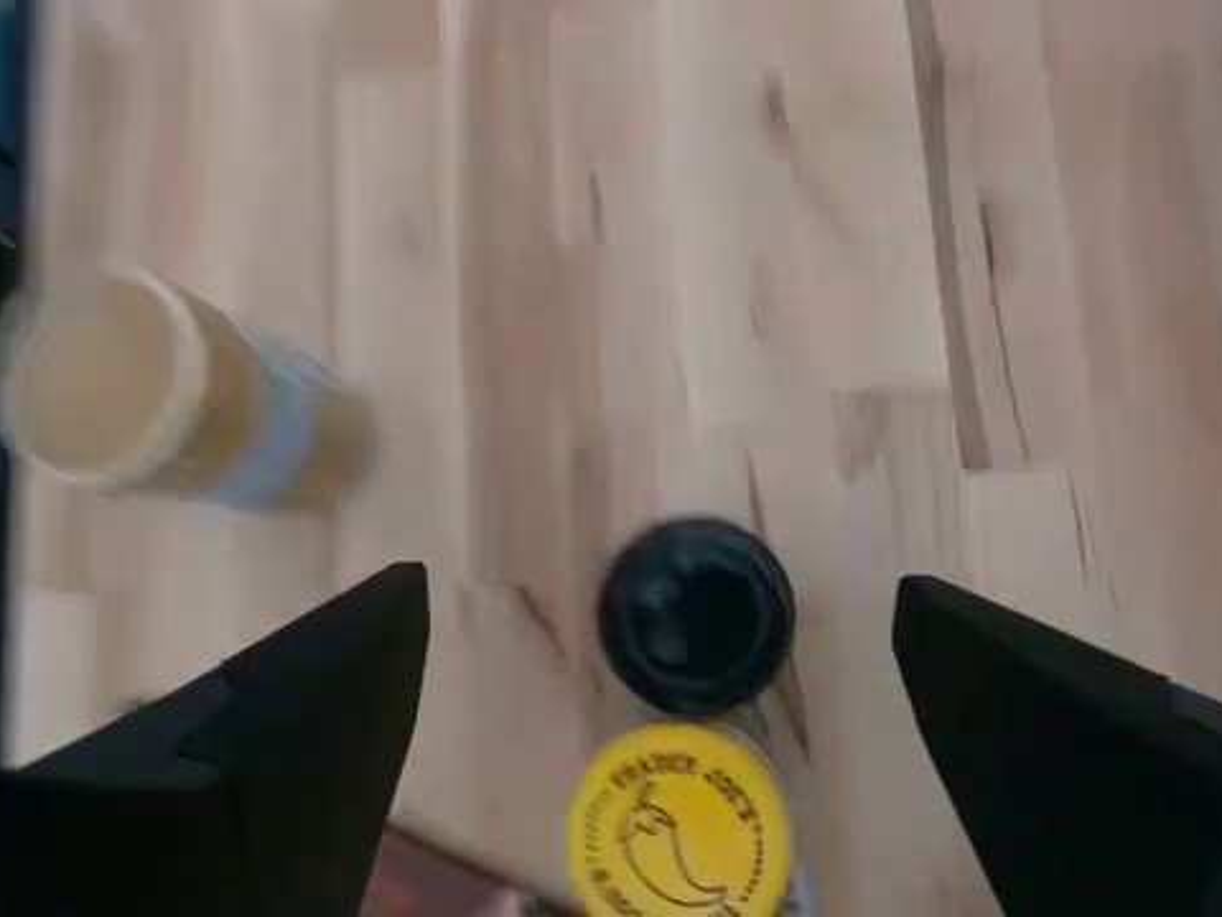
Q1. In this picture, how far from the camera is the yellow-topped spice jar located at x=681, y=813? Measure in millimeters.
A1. Roughly 174 millimeters from the viewpoint.

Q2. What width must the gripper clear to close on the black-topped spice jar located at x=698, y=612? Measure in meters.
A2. It's about 0.044 meters across.

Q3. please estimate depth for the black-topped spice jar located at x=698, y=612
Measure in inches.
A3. 7.2 inches.

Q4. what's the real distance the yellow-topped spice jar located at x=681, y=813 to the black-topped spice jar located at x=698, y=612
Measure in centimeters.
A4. Around 4.2 centimeters.

